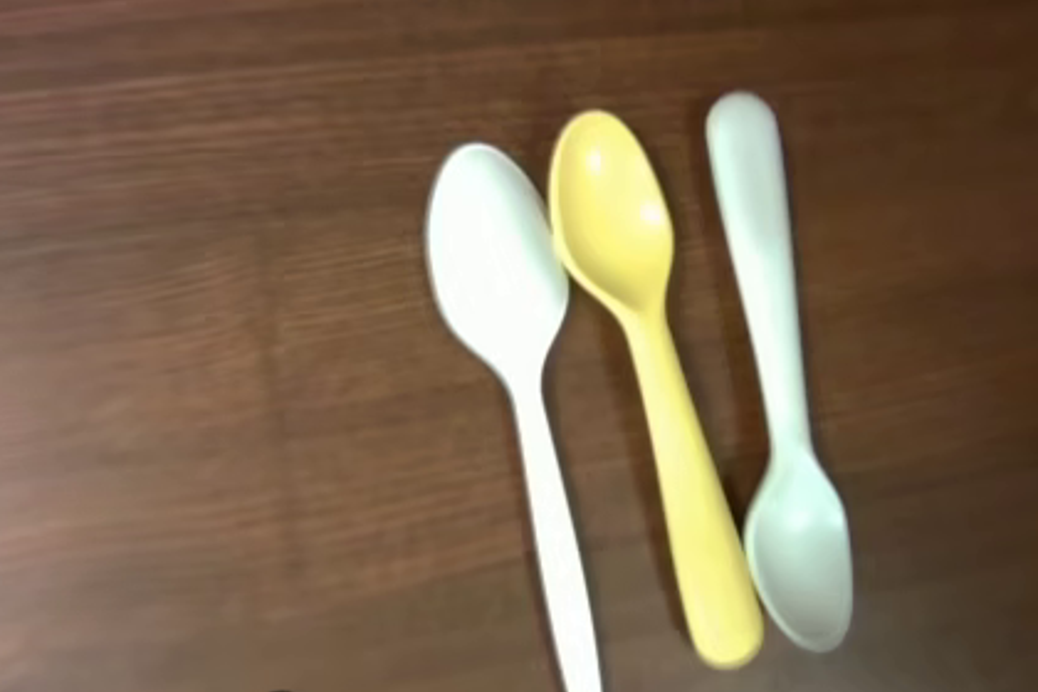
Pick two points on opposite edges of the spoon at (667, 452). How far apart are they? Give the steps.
True size ≈ 15.8 cm
Edges: (583, 114), (720, 665)
Apparent size = √((720 - 583)² + (665 - 114)²) = 568 px
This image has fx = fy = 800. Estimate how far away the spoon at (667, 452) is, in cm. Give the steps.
Distance from the camera = focal length · true size / apparent size = 800 · 15.8 / 568 = 22.3 cm
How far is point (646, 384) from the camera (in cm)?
22.1
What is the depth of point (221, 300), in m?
0.213
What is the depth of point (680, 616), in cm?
23.5
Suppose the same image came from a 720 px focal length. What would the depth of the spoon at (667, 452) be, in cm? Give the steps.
Distance from the camera = focal length · true size / apparent size = 720 · 15.8 / 568 = 20.0 cm
